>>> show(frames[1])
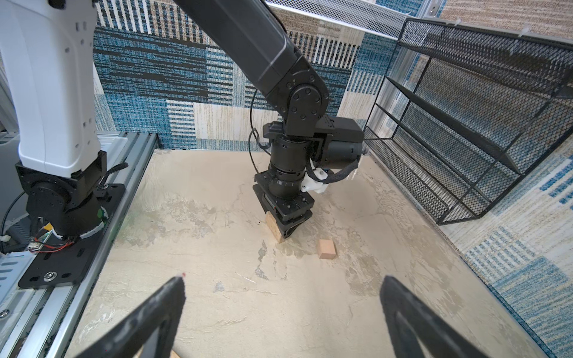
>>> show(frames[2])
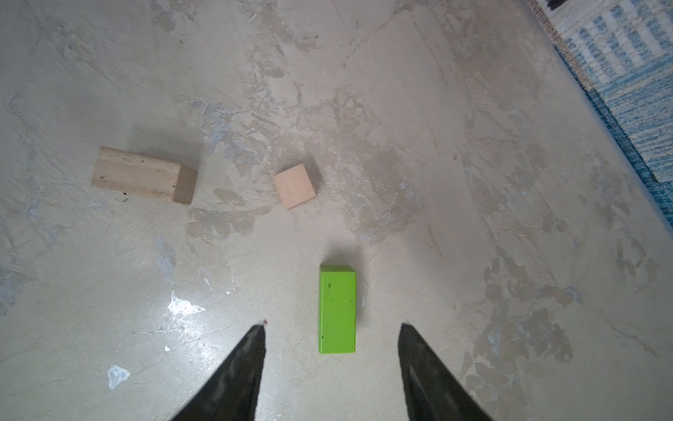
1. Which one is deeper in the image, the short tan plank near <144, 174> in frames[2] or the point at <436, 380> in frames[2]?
short tan plank near <144, 174> in frames[2]
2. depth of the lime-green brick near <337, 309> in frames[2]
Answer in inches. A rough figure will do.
8
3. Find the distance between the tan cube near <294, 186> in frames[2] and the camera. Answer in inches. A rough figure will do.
8
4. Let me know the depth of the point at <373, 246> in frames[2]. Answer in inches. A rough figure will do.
9
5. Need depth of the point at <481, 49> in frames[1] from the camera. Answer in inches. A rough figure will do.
17
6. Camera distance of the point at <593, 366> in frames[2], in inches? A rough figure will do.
10
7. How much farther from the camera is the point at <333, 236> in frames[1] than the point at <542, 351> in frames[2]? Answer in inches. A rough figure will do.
8
